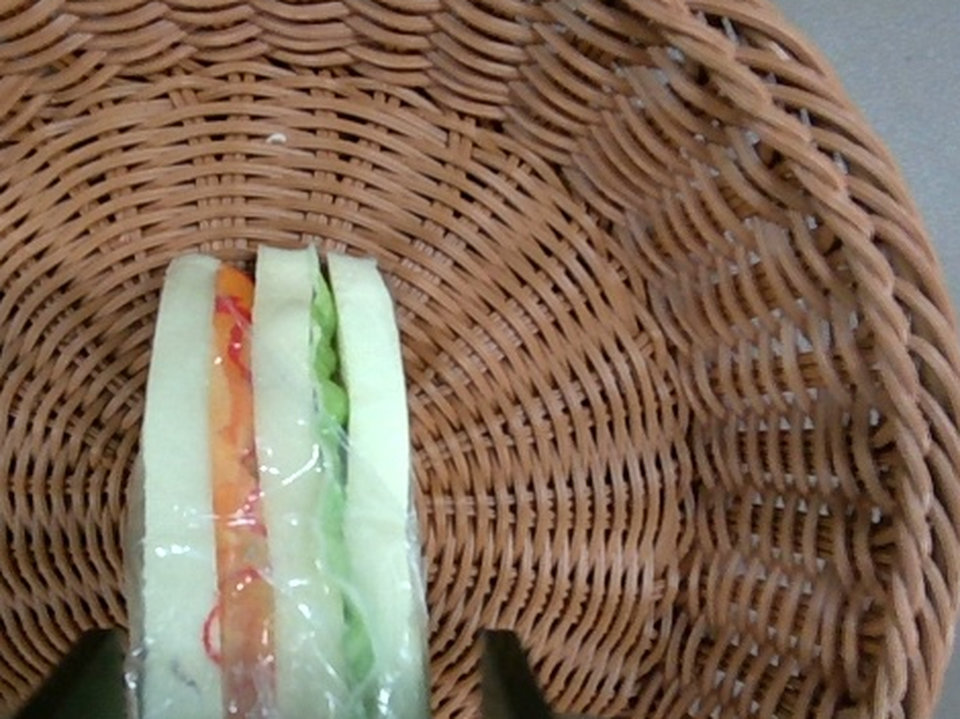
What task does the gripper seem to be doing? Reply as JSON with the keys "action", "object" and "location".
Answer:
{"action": "picking up or placing", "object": "sandwich", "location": "wicker basket"}
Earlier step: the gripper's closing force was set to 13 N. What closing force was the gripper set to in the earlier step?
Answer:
The gripper's closing force was set to 13 N.
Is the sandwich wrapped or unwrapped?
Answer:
The sandwich is wrapped in clear plastic.
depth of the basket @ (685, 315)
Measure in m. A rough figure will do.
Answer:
0.18 m
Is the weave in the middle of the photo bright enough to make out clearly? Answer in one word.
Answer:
Yes
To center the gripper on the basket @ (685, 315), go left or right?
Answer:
right
